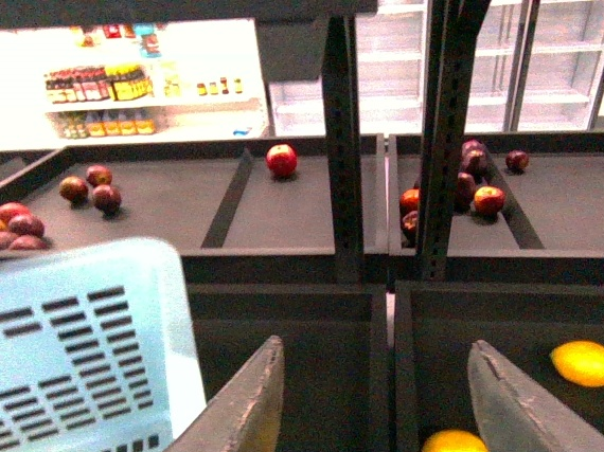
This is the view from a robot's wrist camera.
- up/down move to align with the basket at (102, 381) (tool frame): Down 21 centimetres.
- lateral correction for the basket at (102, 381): Left.
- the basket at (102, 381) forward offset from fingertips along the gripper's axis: 19 centimetres.
